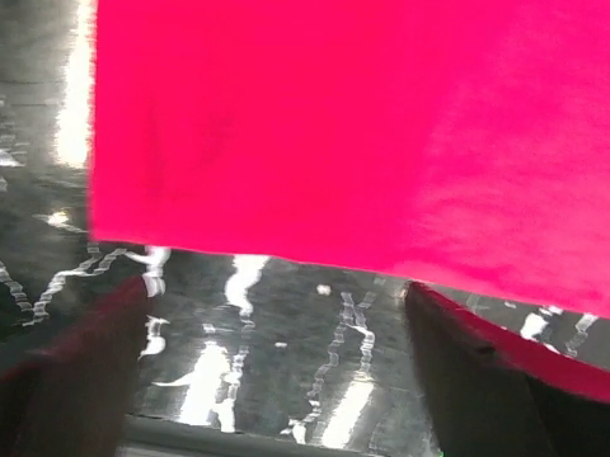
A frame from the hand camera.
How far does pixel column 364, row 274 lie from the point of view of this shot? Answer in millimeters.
189 mm
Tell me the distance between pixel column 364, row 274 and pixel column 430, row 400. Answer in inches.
2.5 in
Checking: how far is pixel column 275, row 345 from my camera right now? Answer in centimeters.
19.8 cm
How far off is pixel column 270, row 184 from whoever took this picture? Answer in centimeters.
16.5 cm
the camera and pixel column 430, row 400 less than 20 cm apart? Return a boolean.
true
